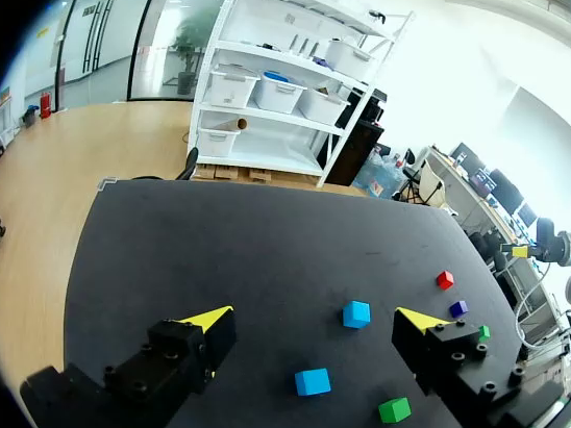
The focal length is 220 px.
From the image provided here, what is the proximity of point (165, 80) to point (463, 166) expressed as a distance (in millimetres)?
4063

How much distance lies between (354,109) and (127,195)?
1717mm

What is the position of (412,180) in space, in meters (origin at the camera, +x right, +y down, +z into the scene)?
(1.360, -0.389, 2.086)

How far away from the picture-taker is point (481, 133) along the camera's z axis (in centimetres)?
218.6

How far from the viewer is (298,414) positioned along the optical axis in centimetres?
17.6

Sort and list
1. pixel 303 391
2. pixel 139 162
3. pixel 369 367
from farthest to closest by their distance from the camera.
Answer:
1. pixel 139 162
2. pixel 369 367
3. pixel 303 391

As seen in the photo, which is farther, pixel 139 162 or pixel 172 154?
pixel 172 154

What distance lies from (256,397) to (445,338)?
22.8cm

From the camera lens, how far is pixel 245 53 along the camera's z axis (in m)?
1.371

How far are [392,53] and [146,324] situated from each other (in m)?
1.845

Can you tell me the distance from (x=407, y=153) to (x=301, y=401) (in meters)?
2.536

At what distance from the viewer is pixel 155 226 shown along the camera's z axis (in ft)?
1.024

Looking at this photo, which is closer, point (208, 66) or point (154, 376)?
point (154, 376)

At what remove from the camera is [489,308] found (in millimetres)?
403

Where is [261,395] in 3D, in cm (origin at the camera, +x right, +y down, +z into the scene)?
(-3.6, 20.5, 18.7)

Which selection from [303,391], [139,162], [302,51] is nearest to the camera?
[303,391]

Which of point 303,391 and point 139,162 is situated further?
point 139,162

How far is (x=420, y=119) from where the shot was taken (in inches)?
84.53

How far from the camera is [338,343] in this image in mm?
262

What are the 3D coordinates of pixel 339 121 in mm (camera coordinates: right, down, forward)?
(434, -797, 1711)

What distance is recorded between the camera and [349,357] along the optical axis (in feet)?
0.811

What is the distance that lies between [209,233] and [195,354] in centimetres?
27.9

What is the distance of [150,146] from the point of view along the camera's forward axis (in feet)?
5.443
